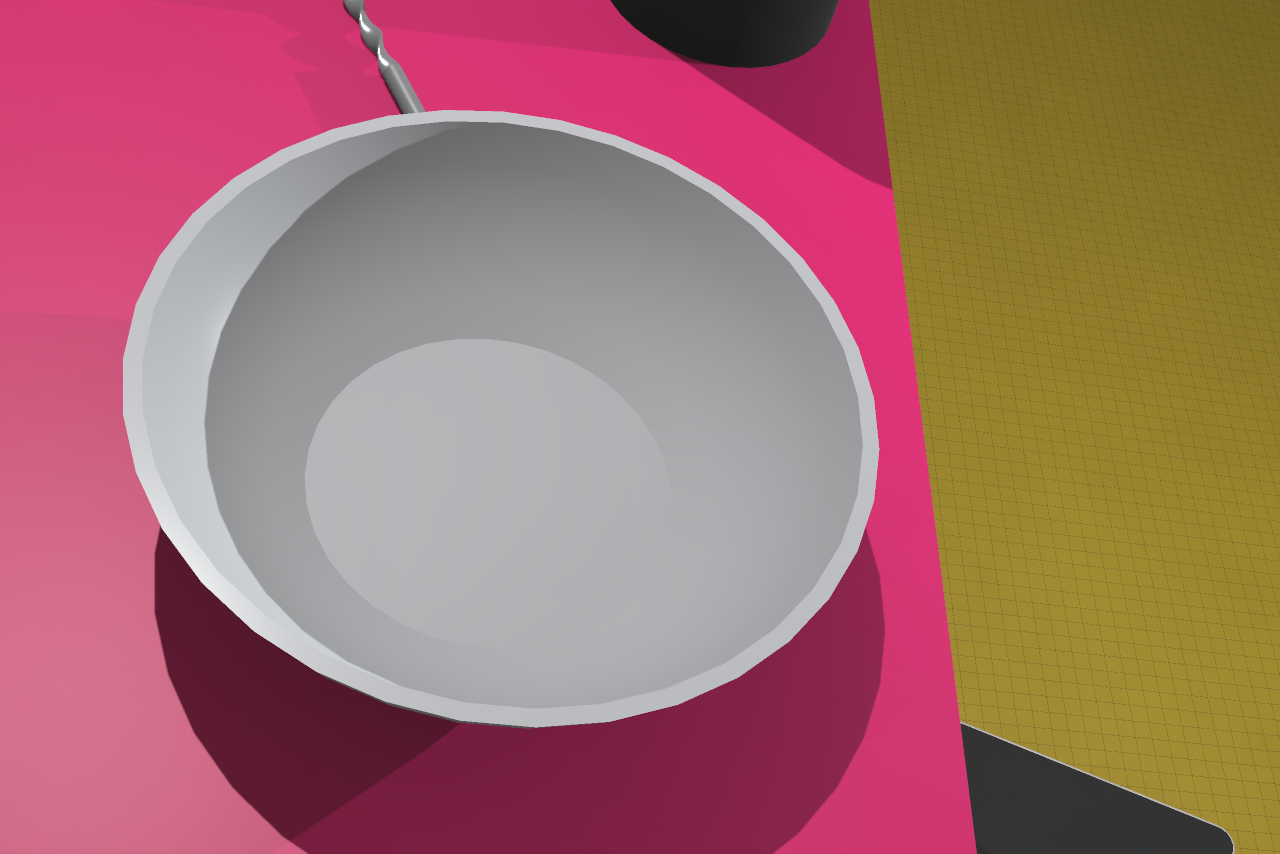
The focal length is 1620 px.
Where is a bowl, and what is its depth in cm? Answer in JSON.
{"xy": [500, 418], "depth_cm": 31.1}
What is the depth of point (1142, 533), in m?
0.845
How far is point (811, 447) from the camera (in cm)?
29.5
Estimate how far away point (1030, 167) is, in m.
0.994
